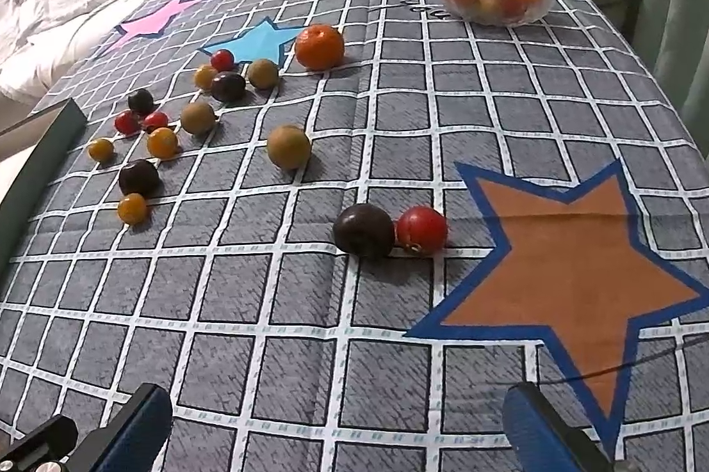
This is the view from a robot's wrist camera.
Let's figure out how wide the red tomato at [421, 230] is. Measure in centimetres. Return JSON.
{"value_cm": 2.4}

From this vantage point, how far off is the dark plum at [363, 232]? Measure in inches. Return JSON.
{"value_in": 6.8}

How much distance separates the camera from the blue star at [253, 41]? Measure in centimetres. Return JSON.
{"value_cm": 33.9}

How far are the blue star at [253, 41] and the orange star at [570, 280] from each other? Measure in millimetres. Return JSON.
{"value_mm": 353}

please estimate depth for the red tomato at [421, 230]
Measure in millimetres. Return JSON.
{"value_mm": 167}

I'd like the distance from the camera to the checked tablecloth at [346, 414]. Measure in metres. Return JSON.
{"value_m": 0.149}

